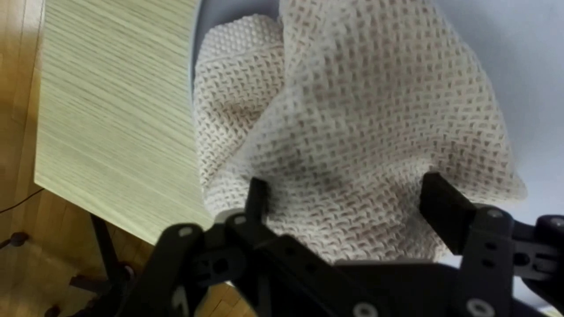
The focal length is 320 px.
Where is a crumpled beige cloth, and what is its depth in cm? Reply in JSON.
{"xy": [361, 109], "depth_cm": 13.4}
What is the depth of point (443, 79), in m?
0.137
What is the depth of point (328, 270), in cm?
8.3
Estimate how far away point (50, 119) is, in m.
0.232
